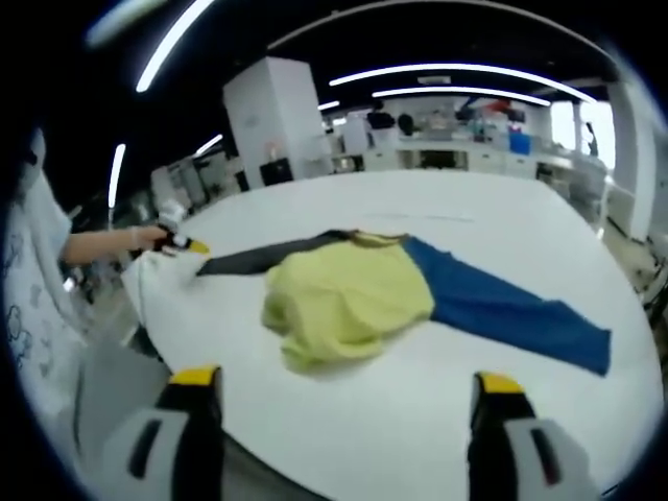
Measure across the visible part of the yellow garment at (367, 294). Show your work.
Physical span: about 25.5 cm
Edges: (264, 324), (423, 279)
Apparent span = sqrt((423 - 264)^2 + (324 - 279)^2) = 165 px
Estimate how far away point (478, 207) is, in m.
0.521
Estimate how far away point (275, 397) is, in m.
0.218
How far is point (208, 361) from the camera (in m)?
0.274
